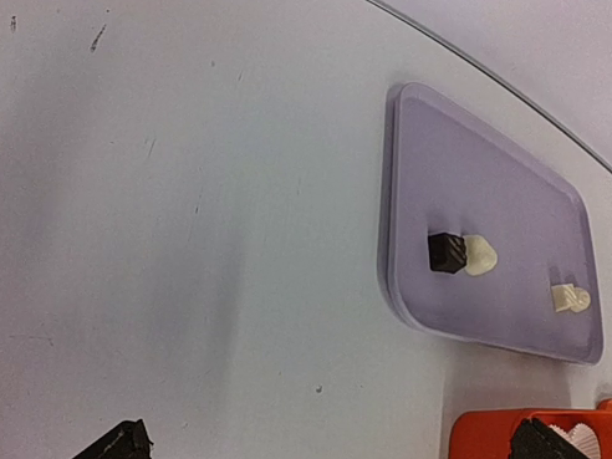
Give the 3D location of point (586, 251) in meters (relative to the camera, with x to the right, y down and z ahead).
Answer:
(0.335, 0.026, 0.431)

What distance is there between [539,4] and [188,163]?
1.418ft

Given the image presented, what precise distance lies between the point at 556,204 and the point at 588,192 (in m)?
0.132

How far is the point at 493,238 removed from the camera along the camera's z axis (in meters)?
0.348

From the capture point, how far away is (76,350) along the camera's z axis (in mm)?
179

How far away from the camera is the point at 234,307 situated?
22.5 cm

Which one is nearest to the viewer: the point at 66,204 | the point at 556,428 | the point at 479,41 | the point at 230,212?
the point at 66,204

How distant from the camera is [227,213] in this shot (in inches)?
9.55

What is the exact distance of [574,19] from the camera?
39.6 cm

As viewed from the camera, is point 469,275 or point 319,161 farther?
point 469,275

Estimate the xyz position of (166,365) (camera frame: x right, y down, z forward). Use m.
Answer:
(-0.071, 0.067, 0.198)

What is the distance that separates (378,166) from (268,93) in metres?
0.097

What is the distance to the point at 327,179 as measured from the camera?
285 millimetres

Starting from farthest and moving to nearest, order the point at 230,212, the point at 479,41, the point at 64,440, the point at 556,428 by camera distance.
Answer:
the point at 479,41 → the point at 556,428 → the point at 230,212 → the point at 64,440

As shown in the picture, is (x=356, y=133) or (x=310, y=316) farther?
(x=356, y=133)

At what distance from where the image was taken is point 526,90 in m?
0.524

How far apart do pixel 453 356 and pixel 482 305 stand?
0.055 m

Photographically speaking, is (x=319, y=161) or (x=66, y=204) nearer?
(x=66, y=204)

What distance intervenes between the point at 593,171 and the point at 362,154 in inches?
18.14

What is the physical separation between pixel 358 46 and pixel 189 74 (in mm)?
166

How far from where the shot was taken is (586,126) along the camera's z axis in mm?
568

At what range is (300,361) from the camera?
232 millimetres

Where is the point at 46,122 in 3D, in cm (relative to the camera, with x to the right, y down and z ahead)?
(-14.9, -6.1, 20.7)
